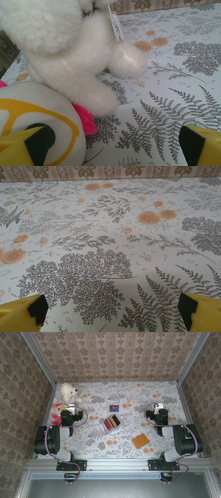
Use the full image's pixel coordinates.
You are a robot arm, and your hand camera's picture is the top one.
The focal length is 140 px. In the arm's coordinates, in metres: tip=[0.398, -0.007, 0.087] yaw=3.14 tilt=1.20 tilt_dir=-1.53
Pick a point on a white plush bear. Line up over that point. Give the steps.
White plush bear: at (69, 45)
Where the gripper would land: (121, 158)
Error right in the picture ≈ -0.032 m
Error up in the picture ≈ 0.059 m
Picture right, in the arm's axes = (cos(yaw), sin(yaw)) = (cos(3.14), sin(3.14)) = (-1.000, 0.002)
Picture up, in the arm's axes = (-sin(yaw), cos(yaw)) = (-0.002, -1.000)
Move = error right × picture right + error up × picture up = -0.032 × (-1.000, 0.002) + 0.059 × (-0.002, -1.000) = (0.032, -0.059) m
New position = tip + move = (0.398, -0.007) + (0.032, -0.059) = (0.430, -0.066) m
Distance to move = √(0.032² + (-0.059)²) = 0.067 m
Lined up before the move (within 0.02 m)? 0.067 ≥ 0.02, so no
